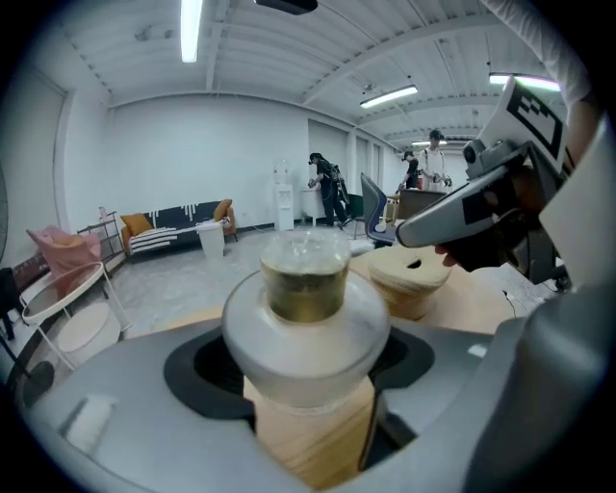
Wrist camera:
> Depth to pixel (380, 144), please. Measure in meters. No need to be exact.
4.47 meters
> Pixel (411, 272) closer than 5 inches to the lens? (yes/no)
no
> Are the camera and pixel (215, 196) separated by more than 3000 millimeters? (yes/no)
no
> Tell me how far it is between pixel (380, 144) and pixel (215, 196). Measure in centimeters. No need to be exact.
573 centimeters
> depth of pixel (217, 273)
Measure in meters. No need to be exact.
1.27 meters
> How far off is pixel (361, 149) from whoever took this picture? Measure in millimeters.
4186 millimeters
